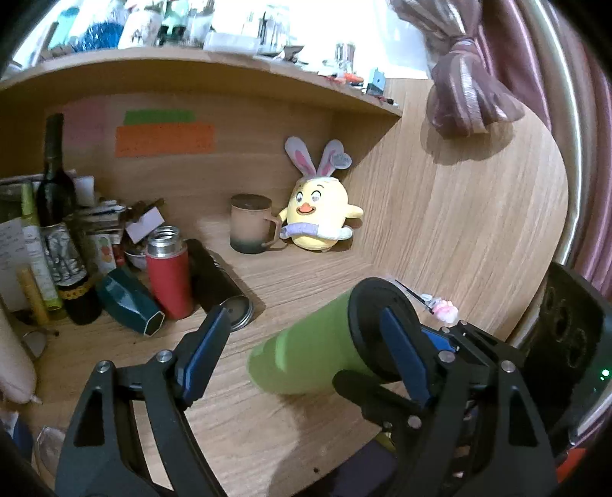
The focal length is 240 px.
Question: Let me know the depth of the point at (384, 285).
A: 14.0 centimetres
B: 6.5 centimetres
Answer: A

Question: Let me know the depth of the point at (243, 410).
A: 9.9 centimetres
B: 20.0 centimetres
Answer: B

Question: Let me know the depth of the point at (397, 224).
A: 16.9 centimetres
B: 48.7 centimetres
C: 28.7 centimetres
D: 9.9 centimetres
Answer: B

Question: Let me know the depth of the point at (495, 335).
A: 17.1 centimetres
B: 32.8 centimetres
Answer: B

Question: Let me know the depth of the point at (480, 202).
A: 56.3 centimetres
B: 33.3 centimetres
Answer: B

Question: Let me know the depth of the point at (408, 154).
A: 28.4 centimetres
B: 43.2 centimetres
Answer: B

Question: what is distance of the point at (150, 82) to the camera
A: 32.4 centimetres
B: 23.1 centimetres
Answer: B

